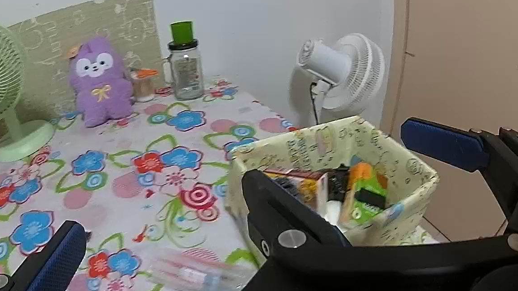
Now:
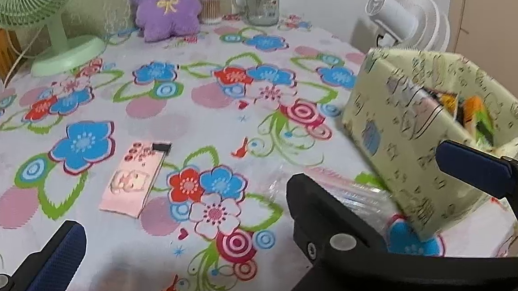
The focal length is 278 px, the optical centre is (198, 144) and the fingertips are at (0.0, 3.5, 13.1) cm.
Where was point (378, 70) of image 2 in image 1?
[236, 170]
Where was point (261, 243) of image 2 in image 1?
out of view
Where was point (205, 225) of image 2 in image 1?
out of view
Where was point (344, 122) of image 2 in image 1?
[226, 205]
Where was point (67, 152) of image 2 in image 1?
[22, 237]
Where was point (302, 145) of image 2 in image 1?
[189, 228]
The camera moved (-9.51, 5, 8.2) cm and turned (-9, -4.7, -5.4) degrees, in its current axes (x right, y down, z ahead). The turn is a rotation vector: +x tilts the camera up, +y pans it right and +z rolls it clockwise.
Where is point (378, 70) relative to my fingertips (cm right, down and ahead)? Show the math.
Match in image 1: (236, 170)
Lens distortion: too large to triangulate
Depth by eye: about 19.7 cm
Right of the camera: about 15.6 cm
Down from the camera: about -6.4 cm
Offset = (right, down, depth) - fingertips = (15.6, -6.4, 19.7) - (0.0, 3.5, 13.1) = (15.6, -9.9, 6.6) cm
Between the fingers? no
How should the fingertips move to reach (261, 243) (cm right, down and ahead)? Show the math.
Match in image 1: out of view, so can't triangulate
Depth by eye: about 19.1 cm
Right of the camera: about 4.6 cm
Down from the camera: about 7.3 cm
Offset = (right, down, depth) - fingertips = (4.6, 7.3, 19.1) - (0.0, 3.5, 13.1) = (4.6, 3.8, 6.0) cm
Between the fingers? no
